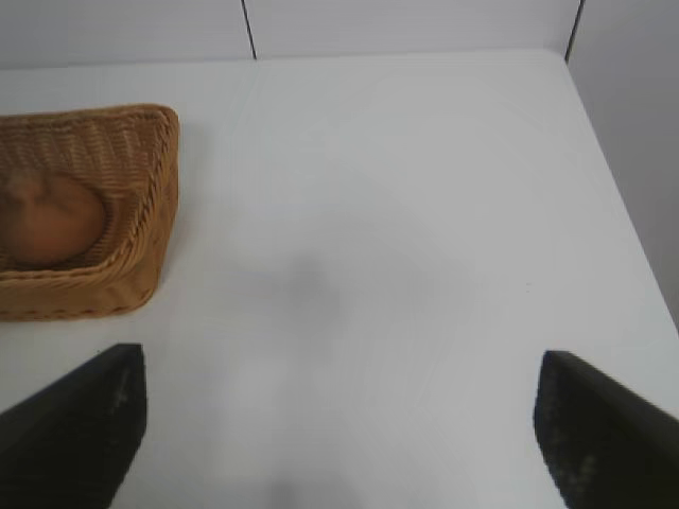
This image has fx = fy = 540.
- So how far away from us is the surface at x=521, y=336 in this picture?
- The surface at x=521, y=336 is at a depth of 0.399 meters.
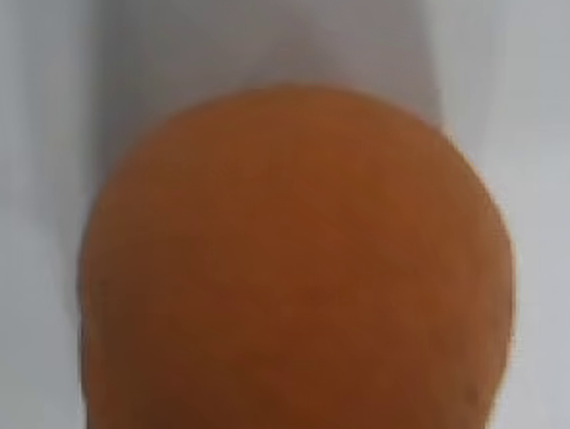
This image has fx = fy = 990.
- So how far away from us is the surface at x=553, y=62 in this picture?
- The surface at x=553, y=62 is at a depth of 0.124 meters.
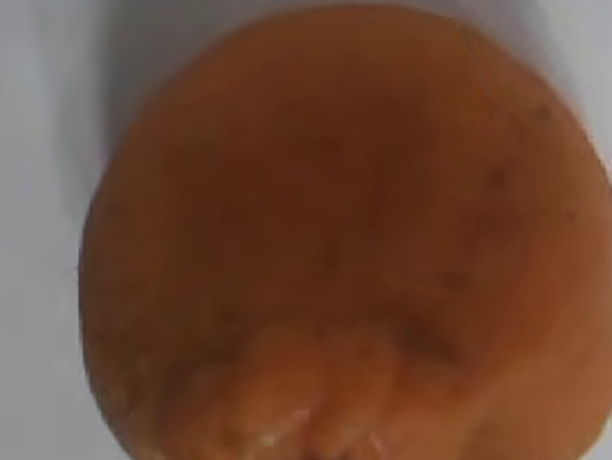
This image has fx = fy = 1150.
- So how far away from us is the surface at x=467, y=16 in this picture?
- The surface at x=467, y=16 is at a depth of 0.169 meters.
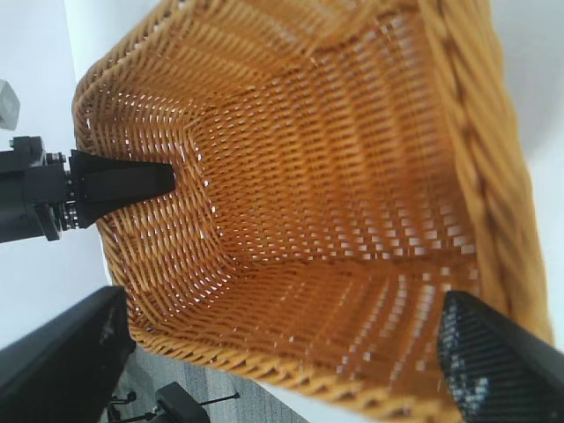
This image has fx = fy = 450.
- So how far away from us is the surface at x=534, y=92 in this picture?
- The surface at x=534, y=92 is at a depth of 0.221 meters.
